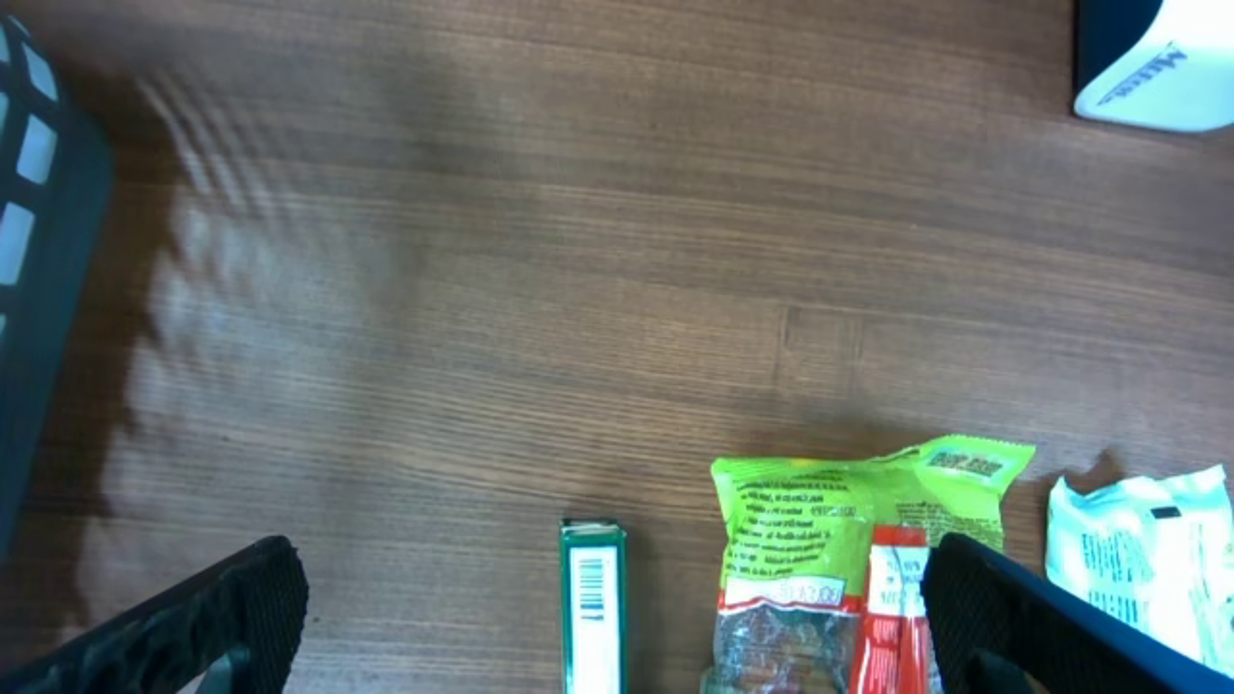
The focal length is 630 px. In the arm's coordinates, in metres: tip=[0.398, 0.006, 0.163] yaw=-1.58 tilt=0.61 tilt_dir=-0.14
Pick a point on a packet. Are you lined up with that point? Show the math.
Packet: at (837, 523)
Spot straight below the gripper: (577, 485)
Error right in the picture ≈ 0.100 m
Error up in the picture ≈ -0.011 m
Picture right, in the arm's axes = (cos(yaw), sin(yaw)) = (cos(-1.58), sin(-1.58)) = (-0.009, -1.000)
Picture up, in the arm's axes = (-sin(yaw), cos(yaw)) = (1.000, -0.009)
Move = error right × picture right + error up × picture up = 0.100 × (-0.009, -1.000) + (-0.011) × (1.000, -0.009) = (-0.012, -0.100) m
Goal = tip + move = (0.398, 0.006) + (-0.012, -0.100) = (0.386, -0.094) m
Distance to move = √((-0.012)² + (-0.100)²) = 0.101 m
Lined up (within 0.02 m)? 0.101 ≥ 0.02, so no
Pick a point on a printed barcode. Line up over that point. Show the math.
Printed barcode: at (592, 565)
Spot straight below the gripper: (577, 485)
Error right in the picture ≈ 0.005 m
Error up in the picture ≈ -0.026 m
Picture right, in the arm's axes = (cos(yaw), sin(yaw)) = (cos(-1.58), sin(-1.58)) = (-0.009, -1.000)
Picture up, in the arm's axes = (-sin(yaw), cos(yaw)) = (1.000, -0.009)
Move = error right × picture right + error up × picture up = 0.005 × (-0.009, -1.000) + (-0.026) × (1.000, -0.009) = (-0.026, -0.005) m
Goal = tip + move = (0.398, 0.006) + (-0.026, -0.005) = (0.372, 0.001) m
Distance to move = √((-0.026)² + (-0.005)²) = 0.026 m
Lined up before the move (within 0.02 m)? 0.026 ≥ 0.02, so no
